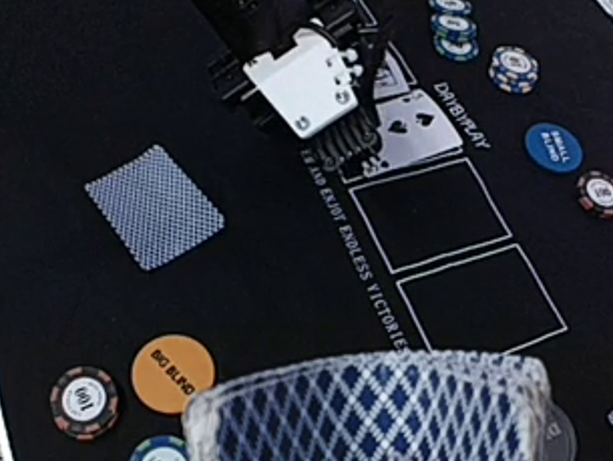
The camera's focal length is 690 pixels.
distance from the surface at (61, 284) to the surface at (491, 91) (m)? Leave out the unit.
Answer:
0.360
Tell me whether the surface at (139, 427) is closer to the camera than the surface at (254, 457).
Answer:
no
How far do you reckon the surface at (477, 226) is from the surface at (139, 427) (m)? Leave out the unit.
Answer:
0.259
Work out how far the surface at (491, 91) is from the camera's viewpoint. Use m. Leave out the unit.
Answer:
0.540
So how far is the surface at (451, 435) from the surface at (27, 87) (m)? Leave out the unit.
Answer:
0.512
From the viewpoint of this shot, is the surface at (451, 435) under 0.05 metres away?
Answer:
no
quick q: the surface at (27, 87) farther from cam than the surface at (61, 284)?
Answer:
yes
